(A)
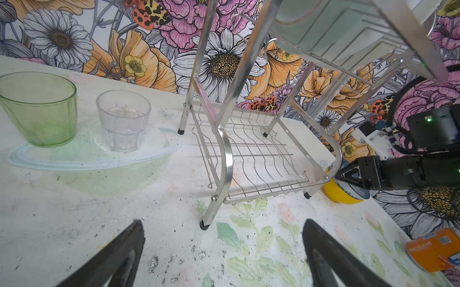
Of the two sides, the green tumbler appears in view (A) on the left.
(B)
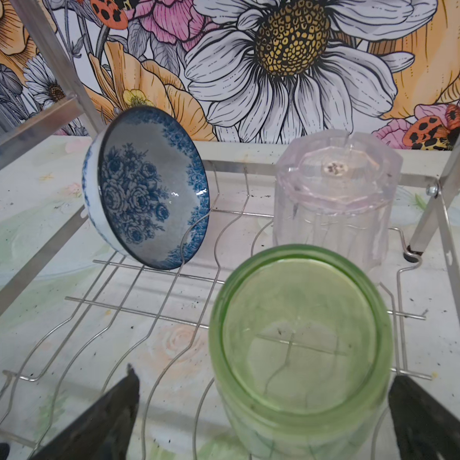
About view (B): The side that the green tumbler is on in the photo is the right.
